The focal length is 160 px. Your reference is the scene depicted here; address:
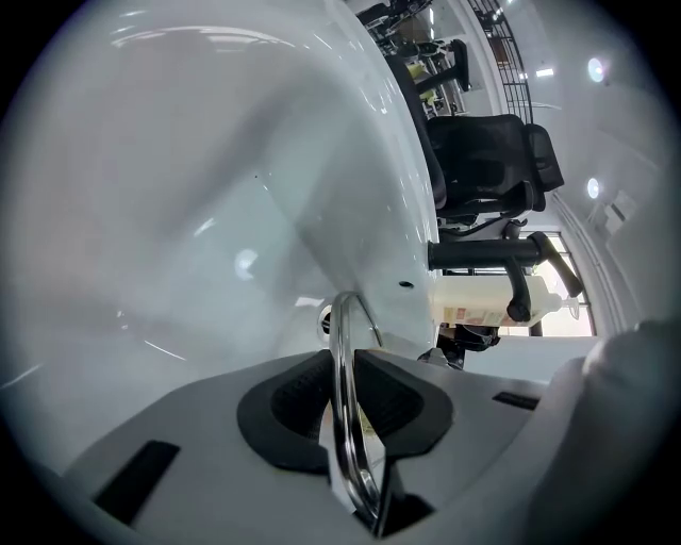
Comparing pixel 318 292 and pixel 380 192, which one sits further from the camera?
pixel 318 292

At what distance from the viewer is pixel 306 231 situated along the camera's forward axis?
160 millimetres

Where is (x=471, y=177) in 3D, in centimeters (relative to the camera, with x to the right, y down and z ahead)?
(57.6, -42.5, 54.6)

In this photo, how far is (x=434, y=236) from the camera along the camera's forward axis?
0.766 ft

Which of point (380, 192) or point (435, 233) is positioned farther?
point (435, 233)

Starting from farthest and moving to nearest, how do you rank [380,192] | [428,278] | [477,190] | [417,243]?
[477,190] > [428,278] > [417,243] > [380,192]

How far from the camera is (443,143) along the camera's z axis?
549 mm

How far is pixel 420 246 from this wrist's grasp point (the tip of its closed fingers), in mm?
127

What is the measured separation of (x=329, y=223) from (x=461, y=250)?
0.541ft

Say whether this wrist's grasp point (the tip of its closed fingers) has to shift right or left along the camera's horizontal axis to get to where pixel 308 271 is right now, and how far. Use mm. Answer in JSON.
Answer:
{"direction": "left", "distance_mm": 45}

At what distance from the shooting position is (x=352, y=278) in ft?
0.662

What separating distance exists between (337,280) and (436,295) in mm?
178

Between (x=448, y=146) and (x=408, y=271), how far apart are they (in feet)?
2.583

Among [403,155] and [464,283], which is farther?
[464,283]

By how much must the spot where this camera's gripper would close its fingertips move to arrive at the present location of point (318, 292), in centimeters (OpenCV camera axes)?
(-3.6, -3.0, 7.6)

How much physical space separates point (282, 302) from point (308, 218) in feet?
0.280

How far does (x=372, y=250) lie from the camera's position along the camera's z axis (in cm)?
17.0

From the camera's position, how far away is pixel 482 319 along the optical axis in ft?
0.757

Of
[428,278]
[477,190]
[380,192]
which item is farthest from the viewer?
[477,190]

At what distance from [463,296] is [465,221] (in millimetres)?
907

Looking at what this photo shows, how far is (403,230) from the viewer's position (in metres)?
0.147

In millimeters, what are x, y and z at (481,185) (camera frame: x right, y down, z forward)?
(604, -377, 526)

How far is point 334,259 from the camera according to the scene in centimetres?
18.3

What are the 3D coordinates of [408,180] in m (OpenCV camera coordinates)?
(0.061, -0.086, 0.134)

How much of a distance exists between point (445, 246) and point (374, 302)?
12.4 cm

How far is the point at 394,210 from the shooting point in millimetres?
134
